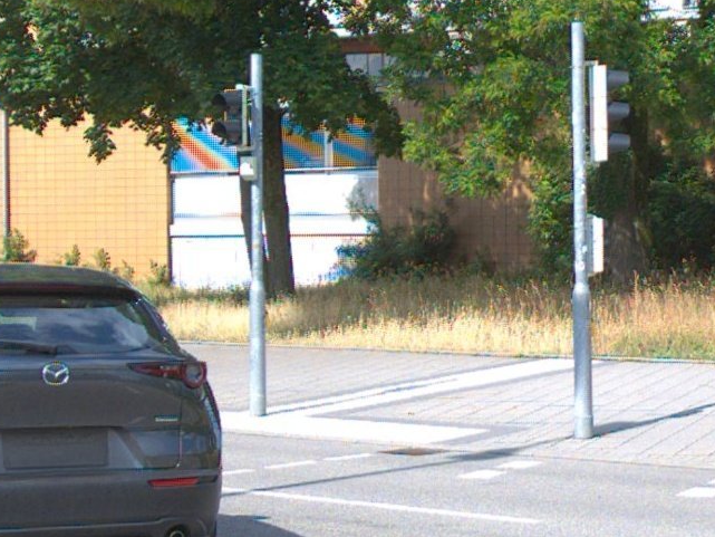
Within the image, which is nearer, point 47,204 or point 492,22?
point 492,22

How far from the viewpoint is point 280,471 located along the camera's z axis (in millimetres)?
13989

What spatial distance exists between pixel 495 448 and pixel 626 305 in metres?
12.5

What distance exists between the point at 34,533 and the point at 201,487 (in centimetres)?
76

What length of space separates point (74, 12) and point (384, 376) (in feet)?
30.6

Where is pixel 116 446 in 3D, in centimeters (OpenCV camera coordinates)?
(-102, 72, 785)

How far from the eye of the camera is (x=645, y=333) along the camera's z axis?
2312cm

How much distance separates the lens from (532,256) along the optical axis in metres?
40.4

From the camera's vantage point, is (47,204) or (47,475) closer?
(47,475)

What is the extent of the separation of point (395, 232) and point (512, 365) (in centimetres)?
1956

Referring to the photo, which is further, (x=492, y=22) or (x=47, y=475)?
(x=492, y=22)

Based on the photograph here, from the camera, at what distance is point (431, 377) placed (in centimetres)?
2138

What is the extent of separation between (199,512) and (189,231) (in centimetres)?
3692

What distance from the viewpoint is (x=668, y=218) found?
36.5m

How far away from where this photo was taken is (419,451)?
50.5 ft

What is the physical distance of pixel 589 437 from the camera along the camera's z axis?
15.7 m

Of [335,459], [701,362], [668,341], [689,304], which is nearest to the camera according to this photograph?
[335,459]

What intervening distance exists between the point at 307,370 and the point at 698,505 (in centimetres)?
1145

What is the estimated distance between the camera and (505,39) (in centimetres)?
2420

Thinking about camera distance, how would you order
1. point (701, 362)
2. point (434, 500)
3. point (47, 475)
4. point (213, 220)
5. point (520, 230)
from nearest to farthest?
1. point (47, 475)
2. point (434, 500)
3. point (701, 362)
4. point (520, 230)
5. point (213, 220)

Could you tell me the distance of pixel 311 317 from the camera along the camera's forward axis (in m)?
28.3

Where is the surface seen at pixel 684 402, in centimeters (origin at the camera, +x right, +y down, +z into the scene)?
(322, 126, 1754)

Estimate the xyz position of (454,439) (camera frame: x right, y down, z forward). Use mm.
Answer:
(867, 1452, 16062)
